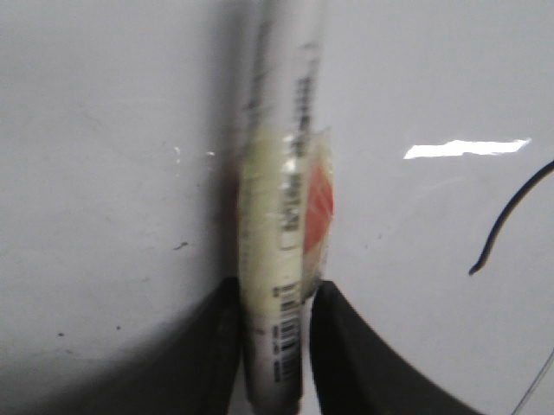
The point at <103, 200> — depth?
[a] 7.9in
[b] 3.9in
[b] 3.9in
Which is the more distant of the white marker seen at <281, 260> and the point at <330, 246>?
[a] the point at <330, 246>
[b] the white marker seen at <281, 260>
[a] the point at <330, 246>
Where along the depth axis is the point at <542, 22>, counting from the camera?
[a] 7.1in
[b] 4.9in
[b] 4.9in
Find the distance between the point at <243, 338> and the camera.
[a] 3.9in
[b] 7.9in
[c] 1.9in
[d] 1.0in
[a] 3.9in
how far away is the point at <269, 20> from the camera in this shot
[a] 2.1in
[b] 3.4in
[b] 3.4in
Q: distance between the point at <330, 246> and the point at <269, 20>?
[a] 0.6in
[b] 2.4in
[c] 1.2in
[b] 2.4in
